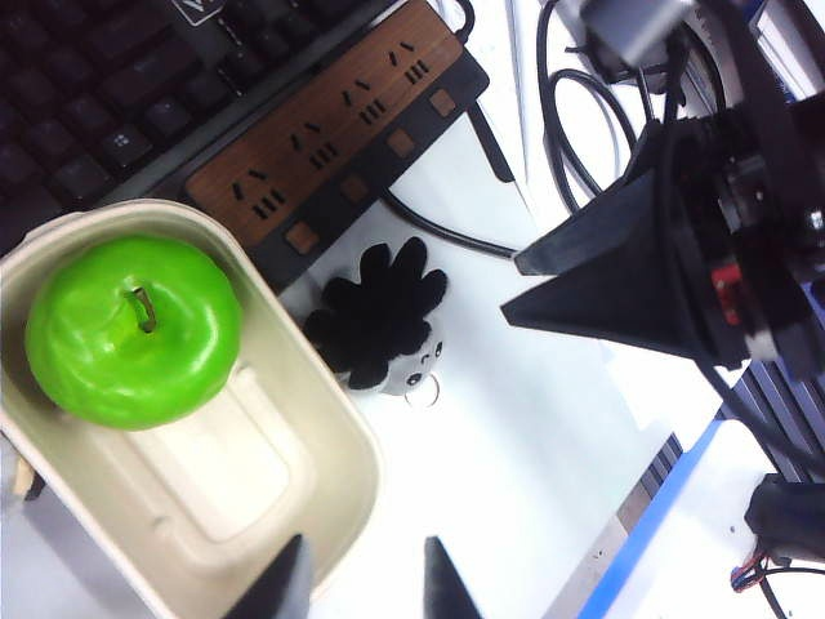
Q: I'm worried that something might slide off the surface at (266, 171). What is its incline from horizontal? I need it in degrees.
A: 2
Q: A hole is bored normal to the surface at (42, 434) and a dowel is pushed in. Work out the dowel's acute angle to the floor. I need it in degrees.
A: 15
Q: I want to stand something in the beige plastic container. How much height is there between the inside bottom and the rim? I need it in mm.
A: 49
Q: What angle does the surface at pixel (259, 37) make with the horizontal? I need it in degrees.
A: 5
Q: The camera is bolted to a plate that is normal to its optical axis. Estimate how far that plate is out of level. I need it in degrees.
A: 31
